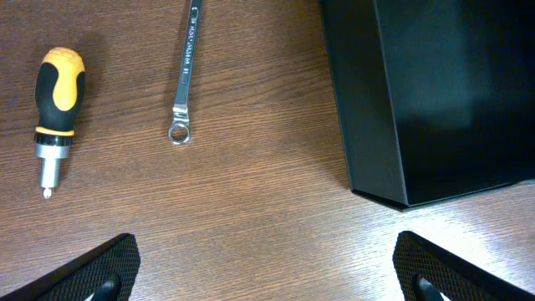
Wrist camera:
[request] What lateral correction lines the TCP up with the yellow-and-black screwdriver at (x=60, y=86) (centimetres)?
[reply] left 15.4 cm
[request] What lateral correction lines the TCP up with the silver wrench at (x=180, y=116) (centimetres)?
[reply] left 7.3 cm
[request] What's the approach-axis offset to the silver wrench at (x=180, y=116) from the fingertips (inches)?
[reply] 5.8 in
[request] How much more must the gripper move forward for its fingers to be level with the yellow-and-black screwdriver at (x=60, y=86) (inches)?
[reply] 5.1 in
